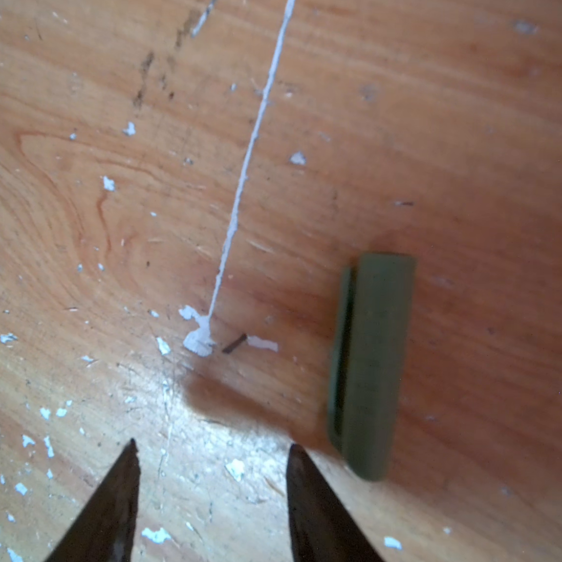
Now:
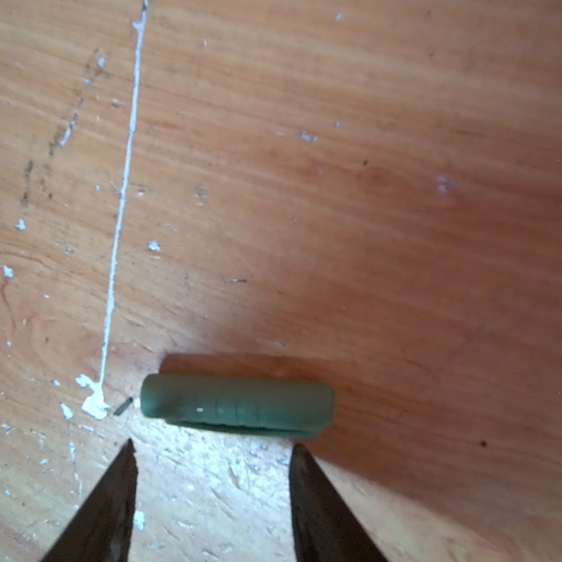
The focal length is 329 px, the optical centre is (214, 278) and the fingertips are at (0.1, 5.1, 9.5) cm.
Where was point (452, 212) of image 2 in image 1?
out of view
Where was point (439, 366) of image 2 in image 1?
out of view
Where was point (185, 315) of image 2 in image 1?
[326, 241]
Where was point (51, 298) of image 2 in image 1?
[159, 216]
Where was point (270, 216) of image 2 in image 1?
[458, 126]
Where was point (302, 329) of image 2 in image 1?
[478, 264]
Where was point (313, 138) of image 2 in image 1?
[532, 29]
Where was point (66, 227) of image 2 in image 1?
[187, 134]
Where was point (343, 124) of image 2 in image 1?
out of view
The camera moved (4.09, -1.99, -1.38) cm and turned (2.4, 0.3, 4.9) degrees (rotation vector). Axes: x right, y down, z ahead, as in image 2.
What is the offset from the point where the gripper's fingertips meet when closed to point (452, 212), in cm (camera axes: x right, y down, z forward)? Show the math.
Match in image 1: out of view, so can't triangulate
Depth by eye ≈ 8.6 cm
Right of the camera = (x - centre x) · depth / focal length = (452 - 214) · 8.6 / 329 = 6.2 cm
Down from the camera = (y - centre y) · depth / focal length = (212 - 278) · 8.6 / 329 = -1.7 cm
From the fingertips = (right, down, depth) - fingertips = (6.2, -1.7, 8.6) - (0.1, 5.1, 9.5) = (6.1, -6.8, -0.9) cm
Between the fingers? no
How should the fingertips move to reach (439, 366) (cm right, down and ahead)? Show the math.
Match in image 1: out of view, so can't triangulate
Depth by eye ≈ 9.1 cm
Right of the camera = (x - centre x) · depth / focal length = (439 - 214) · 9.1 / 329 = 6.2 cm
Down from the camera = (y - centre y) · depth / focal length = (366 - 278) · 9.1 / 329 = 2.4 cm
From the fingertips = (right, down, depth) - fingertips = (6.2, 2.4, 9.1) - (0.1, 5.1, 9.5) = (6.1, -2.7, -0.4) cm
Between the fingers? no
